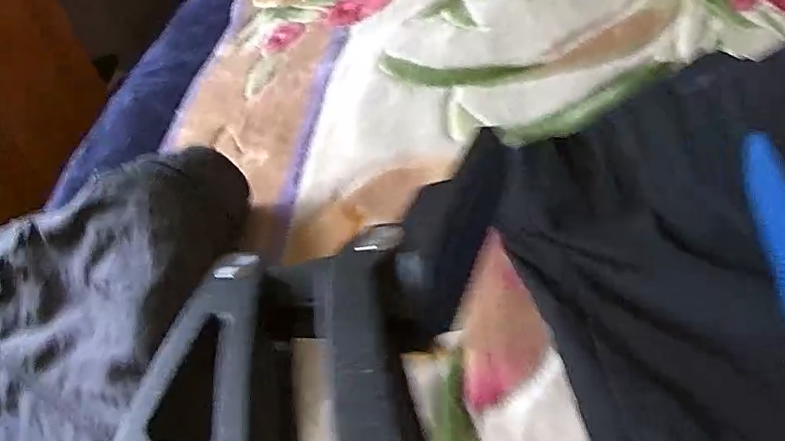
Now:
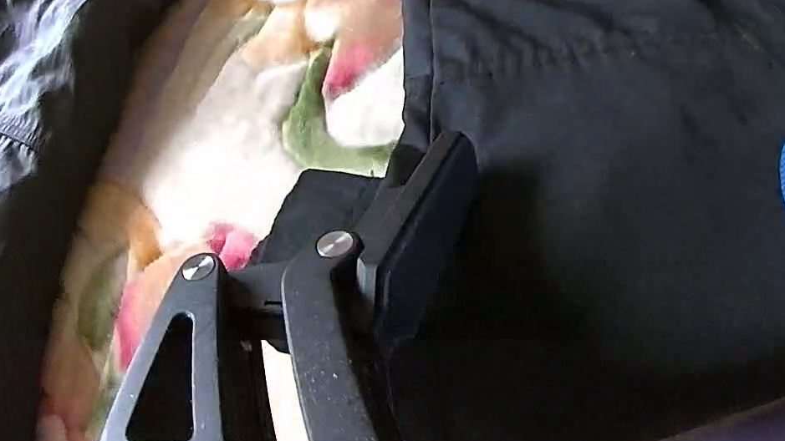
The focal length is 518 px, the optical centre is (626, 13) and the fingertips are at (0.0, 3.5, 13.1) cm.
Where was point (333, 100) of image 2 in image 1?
[486, 423]
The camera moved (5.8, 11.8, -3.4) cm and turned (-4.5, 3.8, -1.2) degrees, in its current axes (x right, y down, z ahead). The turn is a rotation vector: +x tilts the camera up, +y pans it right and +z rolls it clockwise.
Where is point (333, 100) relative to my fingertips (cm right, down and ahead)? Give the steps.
Match in image 1: (486, 423)
Lens distortion: too large to triangulate
Estimated depth ≈ 19.9 cm
Right of the camera ≈ -12.9 cm
Down from the camera ≈ 3.8 cm
From the fingertips = (right, down, depth) - fingertips = (-12.9, 3.8, 19.9) - (0.0, 3.5, 13.1) = (-12.9, 0.3, 6.8) cm
Between the fingers? no
